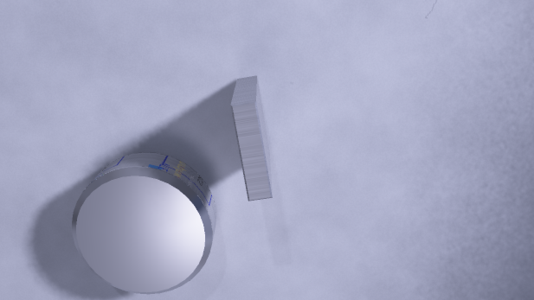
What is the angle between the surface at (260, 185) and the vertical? About 90°.
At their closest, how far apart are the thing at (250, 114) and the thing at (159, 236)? About 3 cm.
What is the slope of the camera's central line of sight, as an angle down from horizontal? About 72°.
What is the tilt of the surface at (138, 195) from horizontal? About 0°.
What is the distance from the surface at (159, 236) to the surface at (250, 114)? About 11 cm.
